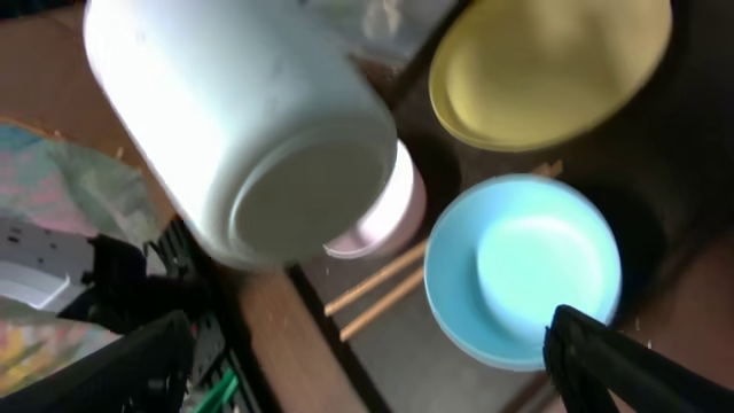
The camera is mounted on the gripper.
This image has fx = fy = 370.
Distance of the surface at <549, 107> from the lens, in centimetres?
=> ~30.1 centimetres
Compute the norm of the vector from the surface at <549, 107> to the surface at <453, 187>. Answer in centimetres.
=> ~10.1 centimetres
From where this photo was taken, how far away is the surface at <453, 187>, in centimetres?
=> ~33.3 centimetres
Can you tell how far the surface at <107, 133> is from the camera, in centimetres?
=> ~90.0 centimetres
Give the depth of the surface at <672, 322> relative to the camera. Answer in centimetres.
=> ~21.5 centimetres
Is the surface at <454, 280> at a shallower depth than the surface at <23, 365>? True or false?
=> true
distance from camera to the surface at <273, 131>, in centimetres?
=> ~8.2 centimetres
